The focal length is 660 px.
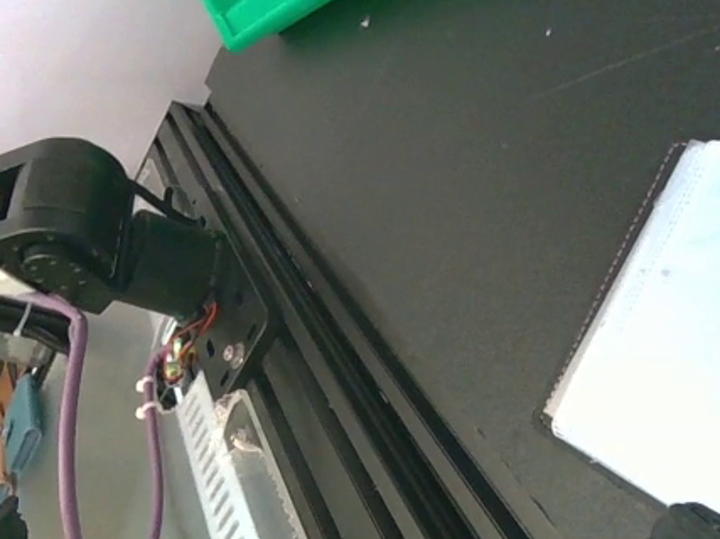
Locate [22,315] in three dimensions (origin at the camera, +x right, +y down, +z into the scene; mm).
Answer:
(-378, 51, 714)

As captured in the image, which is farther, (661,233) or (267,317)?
(267,317)

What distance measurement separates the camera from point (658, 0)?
0.790 ft

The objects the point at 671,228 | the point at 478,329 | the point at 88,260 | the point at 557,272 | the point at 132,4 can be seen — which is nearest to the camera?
the point at 671,228

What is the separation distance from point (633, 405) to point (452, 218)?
0.406 ft

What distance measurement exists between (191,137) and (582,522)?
1.583 feet

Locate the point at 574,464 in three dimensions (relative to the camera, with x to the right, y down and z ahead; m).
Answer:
(0.067, 0.061, 0.207)

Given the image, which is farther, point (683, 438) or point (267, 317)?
point (267, 317)

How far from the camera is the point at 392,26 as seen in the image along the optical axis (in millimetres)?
382

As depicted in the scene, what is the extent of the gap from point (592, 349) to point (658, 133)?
0.249ft

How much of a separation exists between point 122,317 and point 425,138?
400 millimetres

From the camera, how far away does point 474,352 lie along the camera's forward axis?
25.4cm

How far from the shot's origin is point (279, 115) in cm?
46.9

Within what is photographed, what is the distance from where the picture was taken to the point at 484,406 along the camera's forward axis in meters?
0.242

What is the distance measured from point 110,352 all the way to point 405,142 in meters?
0.402

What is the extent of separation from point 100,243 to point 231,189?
158mm

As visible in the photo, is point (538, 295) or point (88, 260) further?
point (88, 260)

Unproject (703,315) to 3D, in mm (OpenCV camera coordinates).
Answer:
(92, 13, 180)

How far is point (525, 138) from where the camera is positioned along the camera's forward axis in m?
0.270

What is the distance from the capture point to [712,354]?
175 mm

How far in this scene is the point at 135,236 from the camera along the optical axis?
39.4 centimetres

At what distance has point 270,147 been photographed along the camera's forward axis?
467 mm

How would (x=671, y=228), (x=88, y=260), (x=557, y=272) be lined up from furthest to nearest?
(x=88, y=260) → (x=557, y=272) → (x=671, y=228)
